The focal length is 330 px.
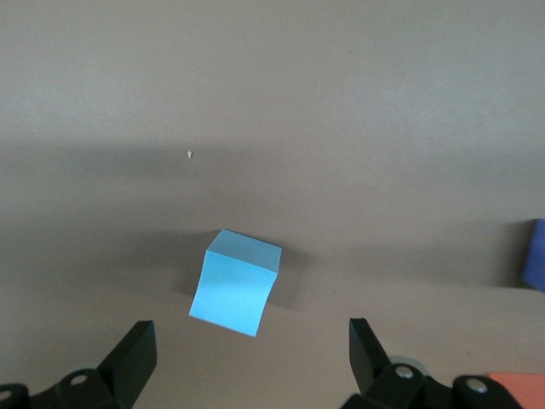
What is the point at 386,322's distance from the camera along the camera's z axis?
33.0 cm

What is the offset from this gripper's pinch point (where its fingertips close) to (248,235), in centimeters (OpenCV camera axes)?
(-1.5, -3.1, 15.6)

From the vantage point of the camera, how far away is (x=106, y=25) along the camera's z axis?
28.6 centimetres

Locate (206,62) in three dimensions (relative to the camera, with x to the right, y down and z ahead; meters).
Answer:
(-0.060, -0.125, 0.287)

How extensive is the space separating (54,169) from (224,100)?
0.589 feet

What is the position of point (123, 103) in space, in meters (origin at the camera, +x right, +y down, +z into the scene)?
(-0.139, -0.094, 0.299)

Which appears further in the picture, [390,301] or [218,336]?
[218,336]

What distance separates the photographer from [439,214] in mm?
301

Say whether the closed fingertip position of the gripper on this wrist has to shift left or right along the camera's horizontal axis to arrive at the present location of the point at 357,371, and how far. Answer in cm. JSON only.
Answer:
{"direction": "right", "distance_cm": 4.5}

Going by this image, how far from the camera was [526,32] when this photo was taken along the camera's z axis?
10.39 inches

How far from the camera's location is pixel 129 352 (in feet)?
0.40

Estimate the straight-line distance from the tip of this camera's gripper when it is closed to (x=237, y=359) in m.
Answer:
0.22

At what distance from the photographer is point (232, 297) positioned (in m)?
0.26

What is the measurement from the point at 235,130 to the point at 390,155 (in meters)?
0.14

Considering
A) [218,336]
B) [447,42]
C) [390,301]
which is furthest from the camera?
[218,336]

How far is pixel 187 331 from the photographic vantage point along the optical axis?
34.9cm

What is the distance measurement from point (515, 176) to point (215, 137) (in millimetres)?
270

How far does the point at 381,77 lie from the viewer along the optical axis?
27.9 cm

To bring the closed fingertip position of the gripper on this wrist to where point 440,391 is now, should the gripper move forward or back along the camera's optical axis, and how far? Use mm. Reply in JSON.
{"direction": "back", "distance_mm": 62}

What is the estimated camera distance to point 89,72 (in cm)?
29.5

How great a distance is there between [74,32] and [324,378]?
16.29 inches

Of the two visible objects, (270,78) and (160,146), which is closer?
(270,78)

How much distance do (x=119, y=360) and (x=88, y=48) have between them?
0.28 meters

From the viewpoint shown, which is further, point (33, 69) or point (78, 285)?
point (78, 285)

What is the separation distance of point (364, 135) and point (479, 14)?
129 mm

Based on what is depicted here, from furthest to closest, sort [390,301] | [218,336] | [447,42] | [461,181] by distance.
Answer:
[218,336], [390,301], [461,181], [447,42]

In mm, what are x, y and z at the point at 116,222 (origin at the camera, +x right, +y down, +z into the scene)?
(-158, 17, 326)
